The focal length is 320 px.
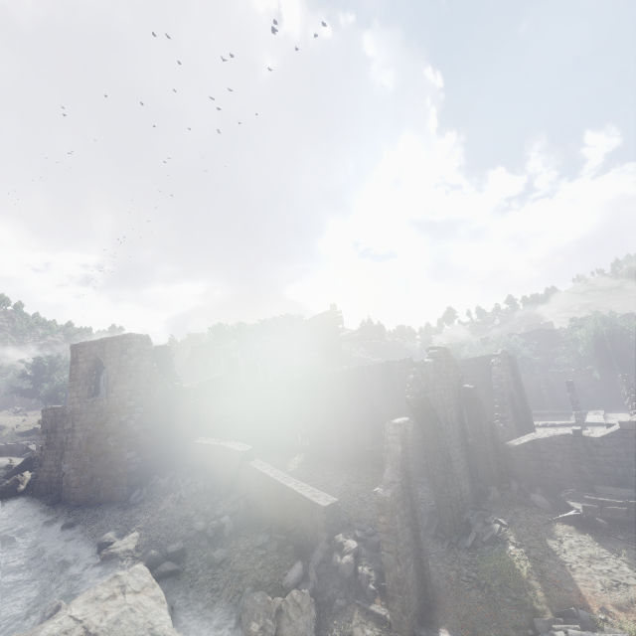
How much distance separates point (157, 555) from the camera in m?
14.1

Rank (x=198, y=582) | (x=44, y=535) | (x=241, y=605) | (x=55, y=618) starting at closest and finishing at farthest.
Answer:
(x=55, y=618), (x=241, y=605), (x=198, y=582), (x=44, y=535)

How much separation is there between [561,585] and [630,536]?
15.1 feet

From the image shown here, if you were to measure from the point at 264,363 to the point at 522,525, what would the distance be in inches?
2157

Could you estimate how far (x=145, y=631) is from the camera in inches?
392

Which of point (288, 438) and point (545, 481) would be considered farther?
point (288, 438)

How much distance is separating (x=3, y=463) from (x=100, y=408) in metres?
18.3

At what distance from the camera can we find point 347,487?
18562 mm

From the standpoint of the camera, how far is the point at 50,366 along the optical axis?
6284 centimetres

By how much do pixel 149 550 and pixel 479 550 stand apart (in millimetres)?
14824

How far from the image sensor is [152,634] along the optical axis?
999 centimetres

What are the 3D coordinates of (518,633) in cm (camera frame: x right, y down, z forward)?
(543, 855, 862)

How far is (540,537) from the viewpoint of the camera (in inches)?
485

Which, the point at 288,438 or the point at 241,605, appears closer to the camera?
the point at 241,605

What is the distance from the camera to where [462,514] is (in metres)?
12.7

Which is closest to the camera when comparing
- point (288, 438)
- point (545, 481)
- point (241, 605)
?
point (241, 605)

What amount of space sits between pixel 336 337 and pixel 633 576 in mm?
55382

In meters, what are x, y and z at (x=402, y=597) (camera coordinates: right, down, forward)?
(2.45, 8.08, 9.18)

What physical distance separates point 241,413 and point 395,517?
22.5 m

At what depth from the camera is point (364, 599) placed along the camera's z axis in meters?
10.6

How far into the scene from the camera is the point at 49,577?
15.3m

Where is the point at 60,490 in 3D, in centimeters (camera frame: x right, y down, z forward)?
(-1977, 1322, 2438)

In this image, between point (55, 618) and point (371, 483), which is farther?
point (371, 483)
